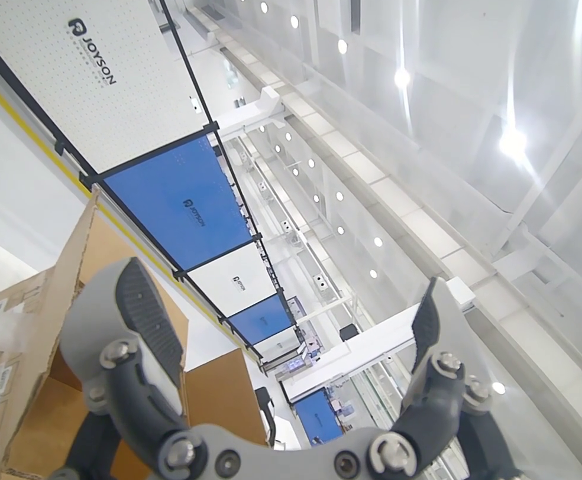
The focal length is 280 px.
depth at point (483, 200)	482.9 cm
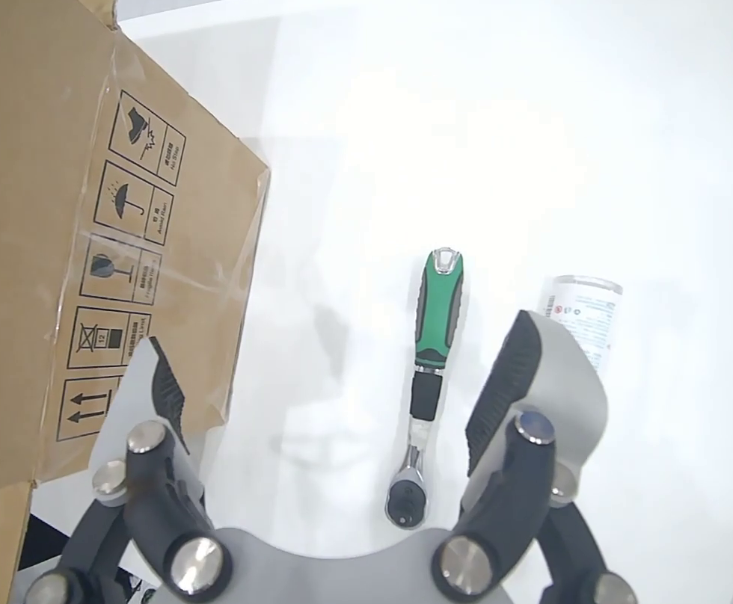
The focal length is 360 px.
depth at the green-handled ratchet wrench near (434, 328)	25.5 cm
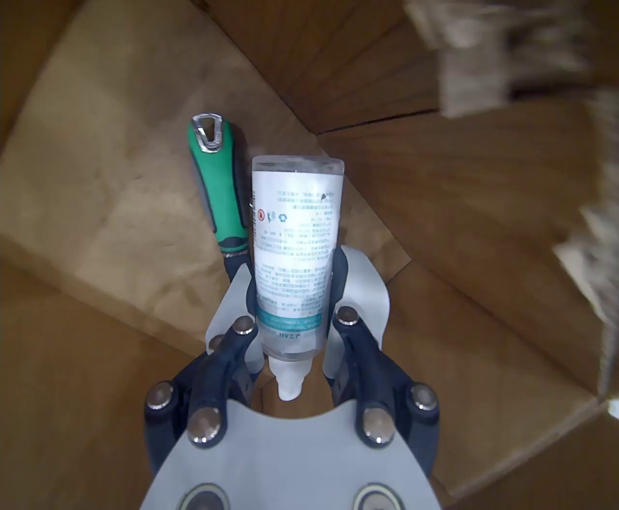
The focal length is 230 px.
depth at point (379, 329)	9.0 cm
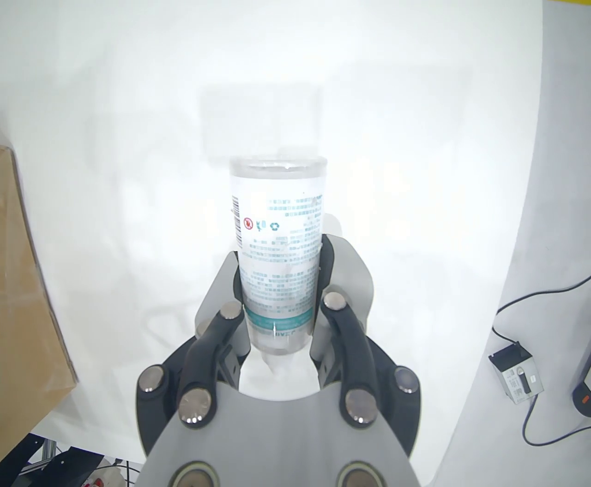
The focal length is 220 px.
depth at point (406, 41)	10.4 cm
